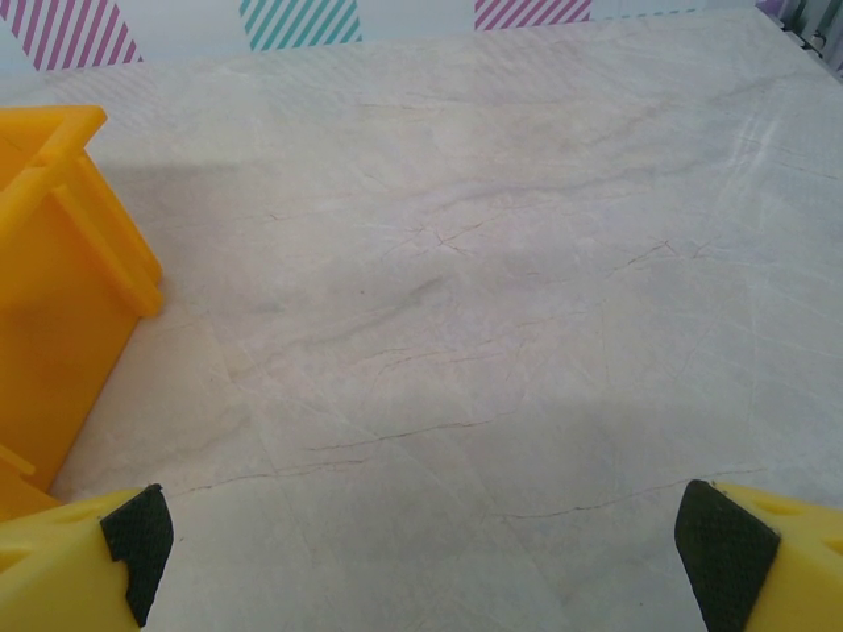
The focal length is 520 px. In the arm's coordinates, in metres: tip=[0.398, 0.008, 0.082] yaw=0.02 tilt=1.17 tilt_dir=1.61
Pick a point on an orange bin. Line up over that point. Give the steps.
Orange bin: at (81, 277)
Spot straight below the gripper: (437, 603)
Offset right in the picture ≈ -0.121 m
Offset up in the picture ≈ 0.096 m
Picture right, in the arm's axes = (cos(yaw), sin(yaw)) = (cos(0.02), sin(0.02)) = (1.000, 0.020)
Picture up, in the arm's axes = (-sin(yaw), cos(yaw)) = (-0.020, 1.000)
Move = offset right × picture right + offset up × picture up = -0.121 × (1.000, 0.020) + 0.096 × (-0.020, 1.000) = (-0.123, 0.094) m
Target = tip + move = (0.398, 0.008) + (-0.123, 0.094) = (0.275, 0.102) m
Distance to move = √((-0.123)² + 0.094²) = 0.155 m
Lined up to begin with (within 0.02 m)? 0.155 ≥ 0.02, so no
